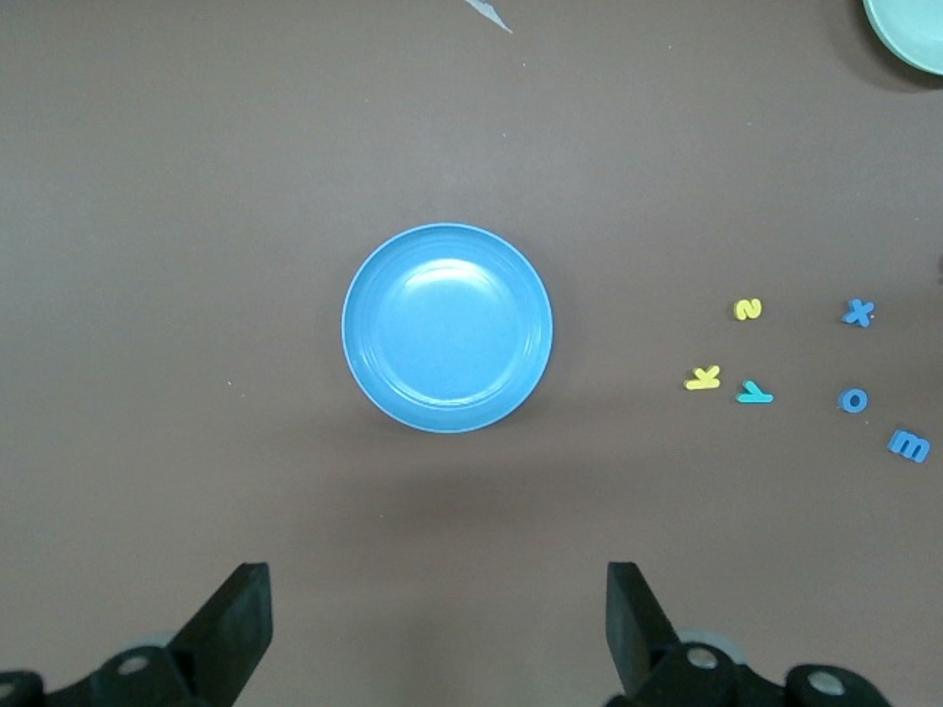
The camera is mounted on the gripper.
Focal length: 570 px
claw tip to the blue plate at (447, 330) distance (centimetres) ... 39.8
